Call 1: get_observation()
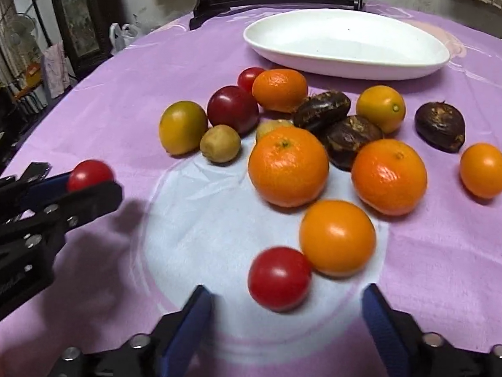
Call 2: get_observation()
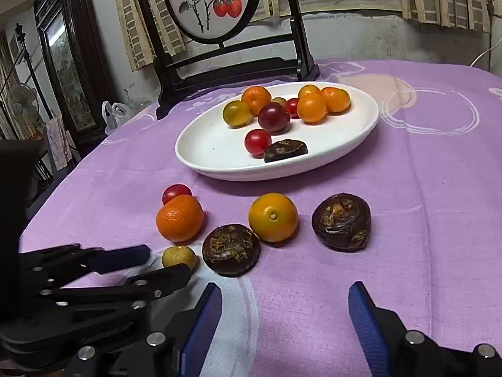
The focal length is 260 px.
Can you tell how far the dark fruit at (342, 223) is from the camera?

177 millimetres

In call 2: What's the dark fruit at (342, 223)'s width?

43 millimetres

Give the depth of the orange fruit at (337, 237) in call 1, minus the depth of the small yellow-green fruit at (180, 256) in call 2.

-76 millimetres

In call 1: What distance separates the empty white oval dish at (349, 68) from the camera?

192 millimetres

